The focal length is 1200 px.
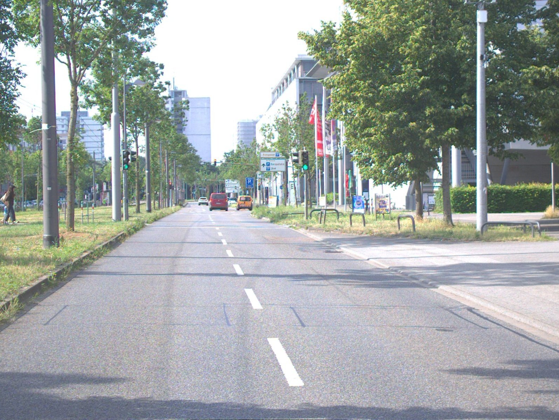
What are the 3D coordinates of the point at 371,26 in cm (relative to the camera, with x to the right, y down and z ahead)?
(301, -594, 3915)

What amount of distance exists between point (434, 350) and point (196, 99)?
63.1 m

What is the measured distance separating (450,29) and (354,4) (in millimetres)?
4093

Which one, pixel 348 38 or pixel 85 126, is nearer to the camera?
pixel 85 126

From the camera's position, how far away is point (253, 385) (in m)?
9.27

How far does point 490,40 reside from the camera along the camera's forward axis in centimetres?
3639

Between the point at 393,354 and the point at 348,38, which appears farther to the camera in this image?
the point at 348,38

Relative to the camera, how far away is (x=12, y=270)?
60.0ft

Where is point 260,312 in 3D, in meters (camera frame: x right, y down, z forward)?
(-0.24, 1.25, 14.77)

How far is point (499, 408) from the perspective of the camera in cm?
853

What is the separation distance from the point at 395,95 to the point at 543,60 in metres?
6.08

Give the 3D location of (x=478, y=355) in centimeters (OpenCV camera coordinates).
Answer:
(187, 135, 1129)

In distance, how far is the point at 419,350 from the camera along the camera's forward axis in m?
11.7

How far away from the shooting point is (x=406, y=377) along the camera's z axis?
9930 mm

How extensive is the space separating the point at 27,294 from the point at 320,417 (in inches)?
320

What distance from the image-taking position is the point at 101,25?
36740 mm

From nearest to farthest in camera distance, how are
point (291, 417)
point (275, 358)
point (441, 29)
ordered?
point (291, 417) → point (275, 358) → point (441, 29)

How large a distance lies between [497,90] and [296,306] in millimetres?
23854

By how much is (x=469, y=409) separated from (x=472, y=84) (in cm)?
3170

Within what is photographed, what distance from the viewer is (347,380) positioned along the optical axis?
9.66m

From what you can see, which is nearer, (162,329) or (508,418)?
(508,418)

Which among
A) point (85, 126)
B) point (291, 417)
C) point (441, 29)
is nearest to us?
point (291, 417)

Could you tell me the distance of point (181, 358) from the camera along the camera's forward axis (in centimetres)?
1070
